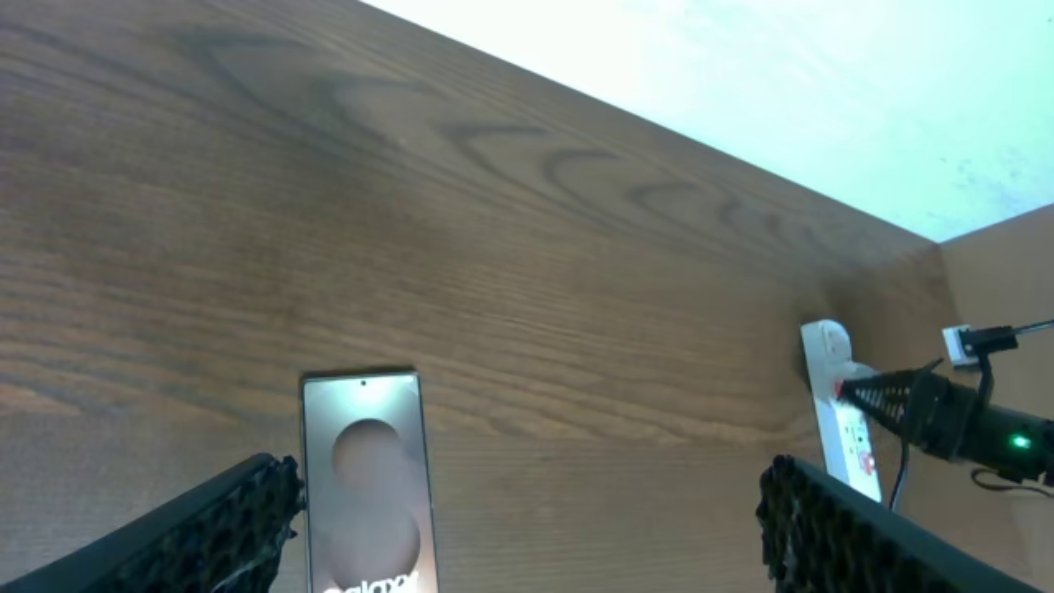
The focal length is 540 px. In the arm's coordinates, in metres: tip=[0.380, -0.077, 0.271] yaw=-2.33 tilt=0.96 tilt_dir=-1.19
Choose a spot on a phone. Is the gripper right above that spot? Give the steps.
Phone: at (371, 544)
Spot straight below the gripper: (287, 502)
Offset right in the image ≈ 0.051 m
Offset up in the image ≈ -0.023 m
Image right, in the arm's axes = (cos(yaw), sin(yaw)) = (cos(-2.33), sin(-2.33)) = (-0.688, -0.725)
Image up, in the arm's axes = (-sin(yaw), cos(yaw)) = (0.725, -0.688)
Move = offset right · image right + offset up · image up = 0.051 · (-0.688, -0.725) + (-0.023) · (0.725, -0.688) = (-0.052, -0.021) m
Target = tip + move = (0.380, -0.077) + (-0.052, -0.021) = (0.328, -0.098) m
Length of the move = √((-0.052)² + (-0.021)²) = 0.056 m
Lined up (within 0.02 m)? 0.056 ≥ 0.02, so no
